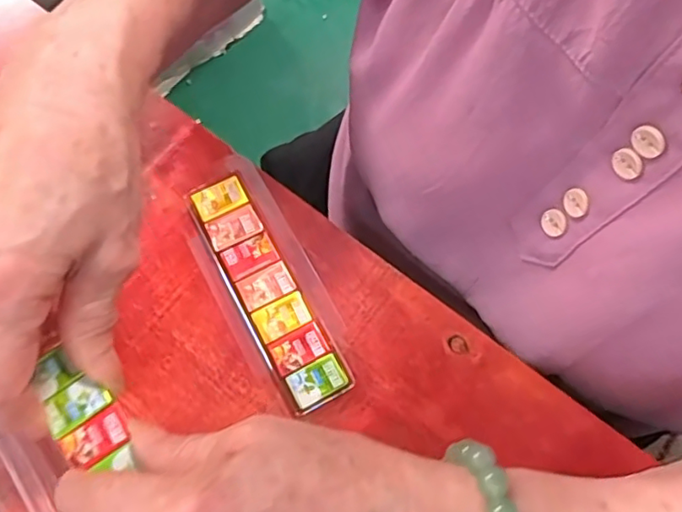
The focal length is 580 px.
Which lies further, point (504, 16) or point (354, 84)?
point (354, 84)

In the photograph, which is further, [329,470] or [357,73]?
[357,73]

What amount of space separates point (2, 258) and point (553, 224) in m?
0.221

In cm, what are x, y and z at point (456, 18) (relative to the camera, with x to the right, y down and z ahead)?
(4.7, -9.8, 23.7)

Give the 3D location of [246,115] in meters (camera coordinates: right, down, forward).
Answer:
(-0.186, -0.278, 1.141)

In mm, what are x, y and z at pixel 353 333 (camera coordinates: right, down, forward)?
(6, 37, 278)

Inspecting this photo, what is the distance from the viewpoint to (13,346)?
0.190 metres

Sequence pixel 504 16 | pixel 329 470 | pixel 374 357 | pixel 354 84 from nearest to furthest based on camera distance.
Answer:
pixel 329 470 → pixel 504 16 → pixel 374 357 → pixel 354 84

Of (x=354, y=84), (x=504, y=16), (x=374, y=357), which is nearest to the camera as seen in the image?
(x=504, y=16)

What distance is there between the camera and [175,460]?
0.213m

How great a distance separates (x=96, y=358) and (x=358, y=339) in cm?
11.6

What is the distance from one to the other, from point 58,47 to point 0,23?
0.523ft

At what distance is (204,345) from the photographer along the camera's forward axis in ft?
0.906

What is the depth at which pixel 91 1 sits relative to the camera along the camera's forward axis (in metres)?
0.218

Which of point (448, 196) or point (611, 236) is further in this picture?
point (448, 196)

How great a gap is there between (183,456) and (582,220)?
190 mm

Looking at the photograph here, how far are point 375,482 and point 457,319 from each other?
11.7cm

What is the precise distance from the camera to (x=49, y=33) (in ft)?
0.683

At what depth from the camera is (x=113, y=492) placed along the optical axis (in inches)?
7.29

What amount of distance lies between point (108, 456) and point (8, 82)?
14.4cm

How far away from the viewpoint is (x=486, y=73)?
23.5 cm

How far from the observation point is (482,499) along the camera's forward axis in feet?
0.585

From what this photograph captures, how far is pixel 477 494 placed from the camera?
0.589ft
